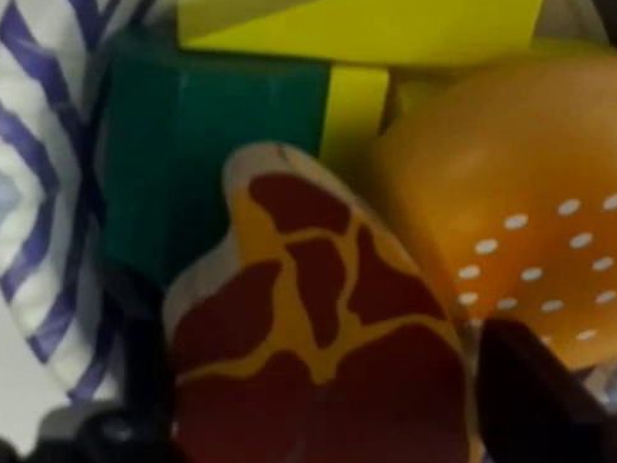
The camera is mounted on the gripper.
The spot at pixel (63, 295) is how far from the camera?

About 16.5 cm.

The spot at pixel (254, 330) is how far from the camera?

About 14.7 cm.

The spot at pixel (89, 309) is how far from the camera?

About 17.0 cm.

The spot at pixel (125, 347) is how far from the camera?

About 15.4 cm.

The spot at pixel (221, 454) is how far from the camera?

About 14.6 cm.

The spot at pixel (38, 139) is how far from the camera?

About 15.5 cm.

